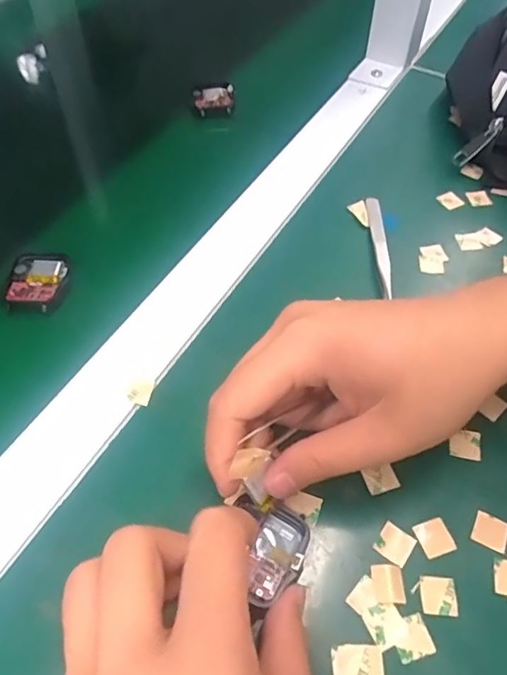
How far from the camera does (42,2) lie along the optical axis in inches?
26.30

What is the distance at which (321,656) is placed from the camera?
215mm

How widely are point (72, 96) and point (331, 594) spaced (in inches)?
30.19

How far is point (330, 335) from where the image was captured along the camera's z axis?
20.7 cm

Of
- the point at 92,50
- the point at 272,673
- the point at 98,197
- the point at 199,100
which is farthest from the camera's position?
the point at 92,50

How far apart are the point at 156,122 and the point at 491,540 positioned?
1662 mm

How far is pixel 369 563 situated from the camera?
0.773ft

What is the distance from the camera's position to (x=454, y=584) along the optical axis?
0.763 feet

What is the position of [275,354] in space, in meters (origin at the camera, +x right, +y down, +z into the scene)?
(0.009, 0.007, 0.210)

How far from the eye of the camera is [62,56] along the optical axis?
2.368 ft

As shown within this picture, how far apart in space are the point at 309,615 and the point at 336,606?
13mm

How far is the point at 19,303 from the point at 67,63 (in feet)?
1.820

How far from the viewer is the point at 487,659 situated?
21.6 cm

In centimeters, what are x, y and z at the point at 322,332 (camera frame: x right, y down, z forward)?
(2.7, -0.2, 20.7)

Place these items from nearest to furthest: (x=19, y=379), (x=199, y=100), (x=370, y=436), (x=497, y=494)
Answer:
(x=370, y=436)
(x=497, y=494)
(x=199, y=100)
(x=19, y=379)

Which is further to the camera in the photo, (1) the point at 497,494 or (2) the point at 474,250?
(2) the point at 474,250

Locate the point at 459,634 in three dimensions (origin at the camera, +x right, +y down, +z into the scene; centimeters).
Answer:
(8.6, 12.4, 22.1)

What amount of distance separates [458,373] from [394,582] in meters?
0.097

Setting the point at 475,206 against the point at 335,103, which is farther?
the point at 335,103

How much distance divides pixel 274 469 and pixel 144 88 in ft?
5.291

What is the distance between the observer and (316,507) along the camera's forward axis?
0.251 metres

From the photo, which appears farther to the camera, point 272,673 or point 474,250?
point 474,250

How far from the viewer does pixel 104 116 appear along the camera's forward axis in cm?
84.3
